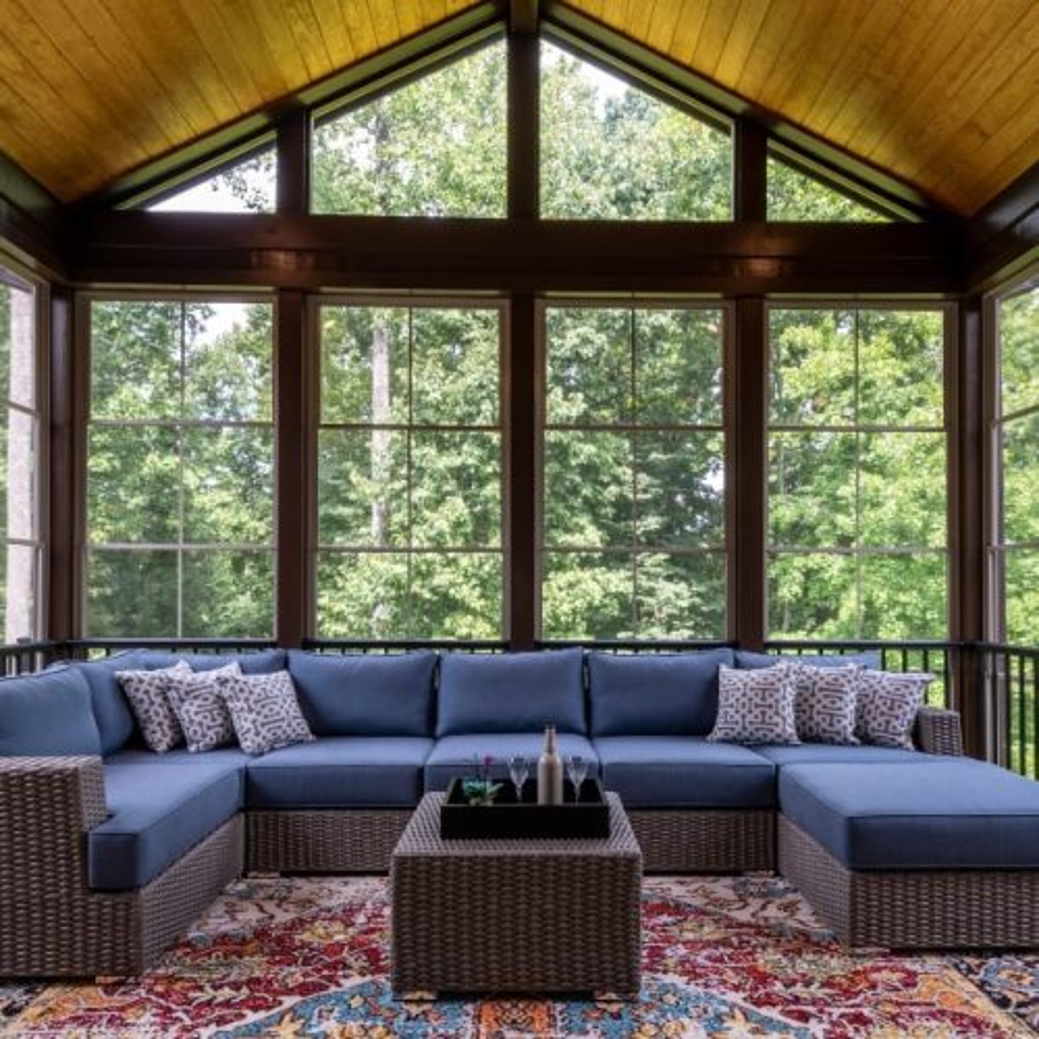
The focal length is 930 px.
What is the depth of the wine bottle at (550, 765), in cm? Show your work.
Edge pixels: (550, 725), (550, 805)
Real span: about 26.2 cm
Apparent span = 805 - 725 = 80 px
Depth = focal length * real span / apparent span = 930 * 26.2 / 80 = 304.6 cm
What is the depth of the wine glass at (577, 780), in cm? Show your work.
Edge pixels: (581, 757), (576, 801)
Real span: about 15.7 cm
Apparent span = sqrt((581 - 576)^2 + (801 - 757)^2) = 44 px
Depth = focal length * real span / apparent span = 930 * 15.7 / 44 = 331.8 cm
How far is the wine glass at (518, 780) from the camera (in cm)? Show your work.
Edge pixels: (519, 757), (521, 803)
Real span: about 15.9 cm
Apparent span = sqrt((521 - 519)^2 + (803 - 757)^2) = 46 px
Depth = focal length * real span / apparent span = 930 * 15.9 / 46 = 321.5 cm
